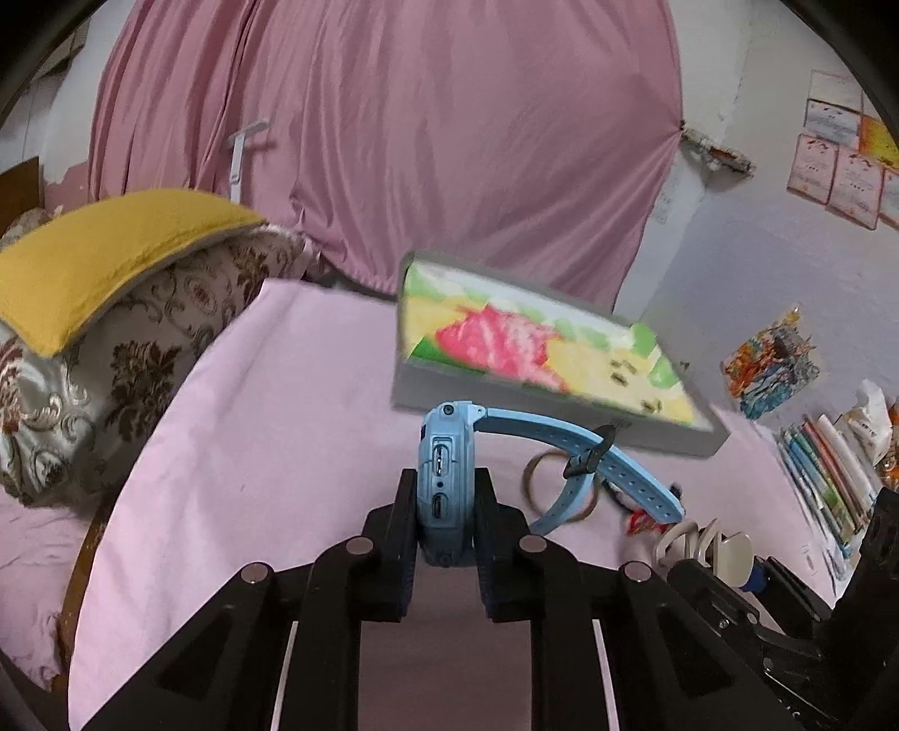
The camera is 149 millimetres above the work surface.
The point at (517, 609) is 79 millimetres above the work surface.
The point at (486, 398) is 25 millimetres above the work surface.
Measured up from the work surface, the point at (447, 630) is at 0 millimetres.
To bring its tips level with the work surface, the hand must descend 43 millimetres.
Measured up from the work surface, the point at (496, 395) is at 30 millimetres.
